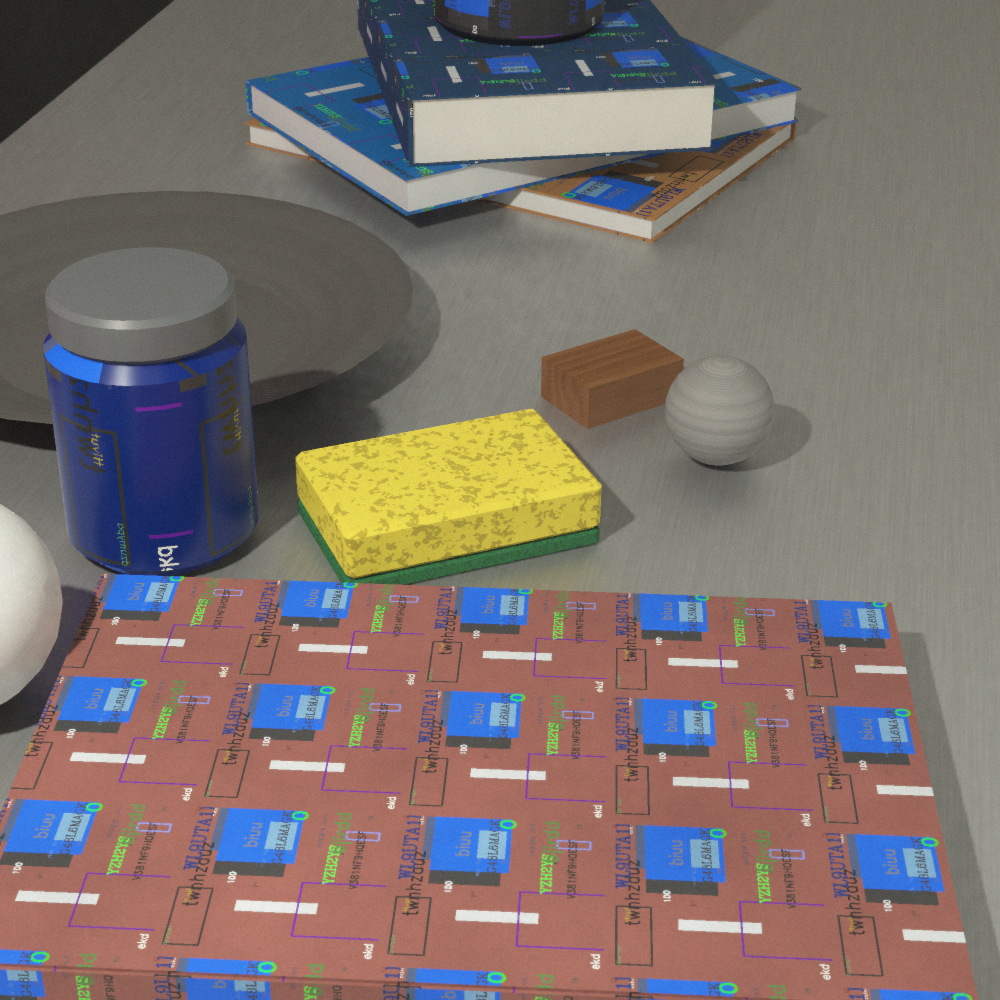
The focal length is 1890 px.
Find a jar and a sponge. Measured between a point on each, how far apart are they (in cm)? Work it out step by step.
Jar: at (151, 410), depth ≈ 59.0 cm
Sponge: at (447, 499), depth ≈ 62.5 cm
Gap across the image ≈ 9.5 cm
Depth gap = 62.5 - 59.0 = 3.5 cm
Straight-line distance = √(gap across the image² + depth gap²) = √(9.5² + 3.5²) = 10.1 cm
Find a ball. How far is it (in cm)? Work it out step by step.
Pixel: (719, 410)
Edge pixels: (665, 410), (774, 410)
Size in pixels = 774 - 665 = 109 px
True size ≈ 3.9 cm
Depth = focal length × true size / size in pixels = 1890 × 3.9 / 109 = 67.6 cm
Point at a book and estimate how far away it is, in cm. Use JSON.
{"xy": [537, 88], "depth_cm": 86.2}
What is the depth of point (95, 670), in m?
0.55
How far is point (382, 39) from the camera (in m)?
0.93
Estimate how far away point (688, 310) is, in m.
0.81
